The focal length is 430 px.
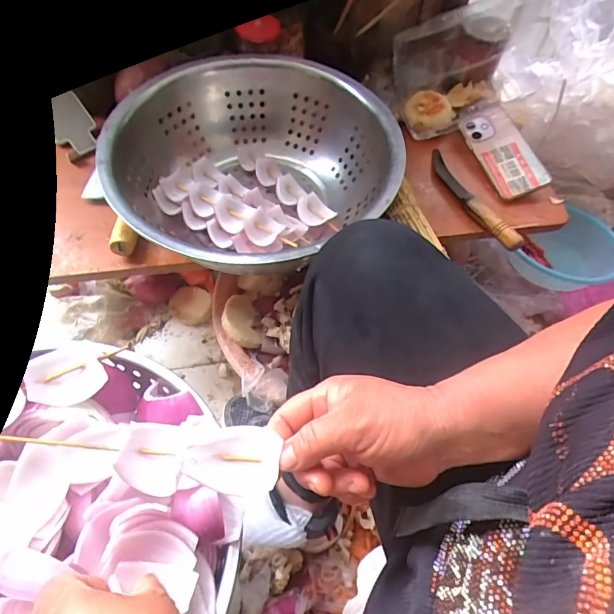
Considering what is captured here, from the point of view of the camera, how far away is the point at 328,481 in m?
0.27

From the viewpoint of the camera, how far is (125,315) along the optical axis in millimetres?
810

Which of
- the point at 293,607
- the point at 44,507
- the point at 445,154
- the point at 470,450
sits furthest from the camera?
the point at 445,154

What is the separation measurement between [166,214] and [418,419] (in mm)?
455

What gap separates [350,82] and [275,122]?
12.6 centimetres

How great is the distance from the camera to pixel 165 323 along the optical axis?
841mm

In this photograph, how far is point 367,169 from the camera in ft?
2.07

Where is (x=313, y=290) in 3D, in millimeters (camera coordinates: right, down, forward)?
(6, -14, 376)

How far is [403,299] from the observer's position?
32.7 centimetres

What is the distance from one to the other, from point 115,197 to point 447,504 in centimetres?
42.7

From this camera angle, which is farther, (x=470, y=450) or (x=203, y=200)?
(x=203, y=200)

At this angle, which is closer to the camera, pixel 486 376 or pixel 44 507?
pixel 486 376

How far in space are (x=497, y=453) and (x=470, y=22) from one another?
0.71 meters

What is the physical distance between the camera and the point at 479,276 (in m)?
0.95

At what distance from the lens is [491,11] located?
0.76 meters

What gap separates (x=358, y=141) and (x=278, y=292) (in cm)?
25.1

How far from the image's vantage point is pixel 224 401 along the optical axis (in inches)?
30.00

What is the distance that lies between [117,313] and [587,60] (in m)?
1.03

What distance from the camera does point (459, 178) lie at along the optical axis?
0.71m

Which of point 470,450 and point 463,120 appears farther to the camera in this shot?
point 463,120

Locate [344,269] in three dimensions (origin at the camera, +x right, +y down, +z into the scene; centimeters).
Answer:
(3.0, -3.0, 34.7)

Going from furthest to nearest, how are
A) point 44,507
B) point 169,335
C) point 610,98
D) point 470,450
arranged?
1. point 610,98
2. point 169,335
3. point 44,507
4. point 470,450

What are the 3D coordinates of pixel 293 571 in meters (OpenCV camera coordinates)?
(-0.018, 0.368, 0.603)
